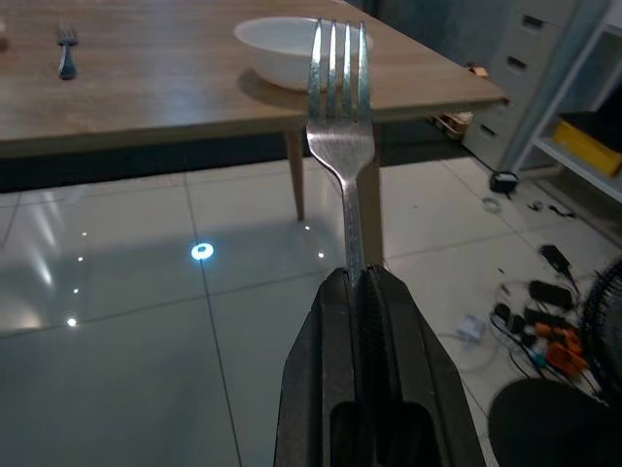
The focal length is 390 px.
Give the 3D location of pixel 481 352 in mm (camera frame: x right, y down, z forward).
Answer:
(433, 314, 988)

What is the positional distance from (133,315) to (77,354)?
0.144 metres

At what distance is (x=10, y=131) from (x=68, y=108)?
5.3cm

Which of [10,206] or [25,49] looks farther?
[10,206]

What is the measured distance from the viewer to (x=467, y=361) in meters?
0.966

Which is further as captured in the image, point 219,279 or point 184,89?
point 219,279

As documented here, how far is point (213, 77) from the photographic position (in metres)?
0.418

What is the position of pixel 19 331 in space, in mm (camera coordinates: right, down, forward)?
(-689, 243, 924)

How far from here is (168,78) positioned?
1.342ft

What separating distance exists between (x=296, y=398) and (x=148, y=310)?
1027mm

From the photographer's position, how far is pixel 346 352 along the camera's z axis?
71mm

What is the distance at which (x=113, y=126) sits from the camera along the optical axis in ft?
1.055

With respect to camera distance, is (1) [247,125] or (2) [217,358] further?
(2) [217,358]

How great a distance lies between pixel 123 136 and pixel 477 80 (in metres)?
0.401

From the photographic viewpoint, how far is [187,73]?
16.69 inches

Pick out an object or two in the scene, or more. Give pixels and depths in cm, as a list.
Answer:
- fork [340, 116]: 13.6 cm

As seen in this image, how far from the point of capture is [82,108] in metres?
0.345

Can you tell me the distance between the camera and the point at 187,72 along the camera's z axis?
0.426 m
